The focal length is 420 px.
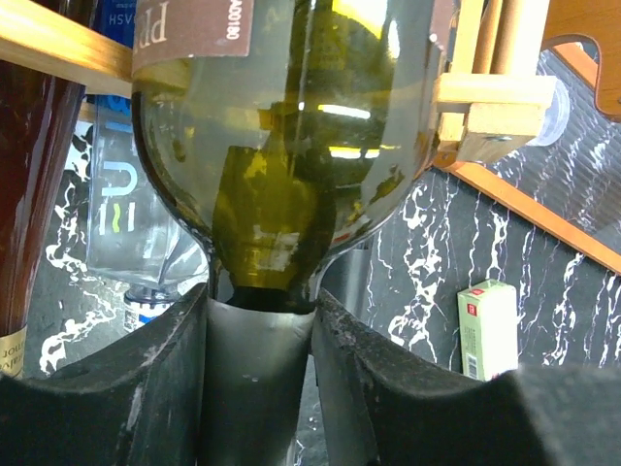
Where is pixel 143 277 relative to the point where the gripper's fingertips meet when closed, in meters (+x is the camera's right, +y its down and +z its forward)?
(-0.081, 0.007, 0.092)

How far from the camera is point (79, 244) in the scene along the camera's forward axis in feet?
0.930

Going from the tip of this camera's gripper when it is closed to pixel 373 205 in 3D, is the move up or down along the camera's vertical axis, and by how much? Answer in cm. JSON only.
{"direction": "up", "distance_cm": 2.6}

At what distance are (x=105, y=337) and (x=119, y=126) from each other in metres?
0.163

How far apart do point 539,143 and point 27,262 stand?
1.359 feet

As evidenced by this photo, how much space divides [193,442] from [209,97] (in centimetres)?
7.7

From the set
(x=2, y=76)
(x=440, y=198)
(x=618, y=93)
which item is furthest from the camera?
(x=440, y=198)

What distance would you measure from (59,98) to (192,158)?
75mm

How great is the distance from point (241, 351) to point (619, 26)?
362mm

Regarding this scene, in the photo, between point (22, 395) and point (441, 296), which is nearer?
point (22, 395)

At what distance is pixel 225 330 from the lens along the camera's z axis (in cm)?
10.5

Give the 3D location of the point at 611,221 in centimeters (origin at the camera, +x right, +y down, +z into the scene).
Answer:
(40.8, -1.5, 61.2)

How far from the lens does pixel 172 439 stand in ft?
0.236

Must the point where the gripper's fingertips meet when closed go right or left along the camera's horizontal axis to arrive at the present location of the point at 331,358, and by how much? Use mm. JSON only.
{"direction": "right", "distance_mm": 22}

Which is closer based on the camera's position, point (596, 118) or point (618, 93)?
point (618, 93)

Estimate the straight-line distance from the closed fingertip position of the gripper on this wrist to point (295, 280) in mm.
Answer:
44

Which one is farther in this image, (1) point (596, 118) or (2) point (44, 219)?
(1) point (596, 118)

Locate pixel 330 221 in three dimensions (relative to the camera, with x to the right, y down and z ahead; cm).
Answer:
(0.4, -0.3, 10.1)

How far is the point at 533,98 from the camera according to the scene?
0.128 metres

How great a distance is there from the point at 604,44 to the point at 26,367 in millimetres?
475

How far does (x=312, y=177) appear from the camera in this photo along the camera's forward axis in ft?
0.306

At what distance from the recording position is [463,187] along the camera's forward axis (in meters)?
0.462

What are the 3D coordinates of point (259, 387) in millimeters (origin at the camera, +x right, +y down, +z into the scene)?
(-13, 39, 104)

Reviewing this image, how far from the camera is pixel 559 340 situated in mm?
606

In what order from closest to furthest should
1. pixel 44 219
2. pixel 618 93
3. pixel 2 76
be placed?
pixel 2 76 → pixel 44 219 → pixel 618 93

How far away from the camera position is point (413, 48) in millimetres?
95

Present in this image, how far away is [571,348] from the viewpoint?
0.623 m
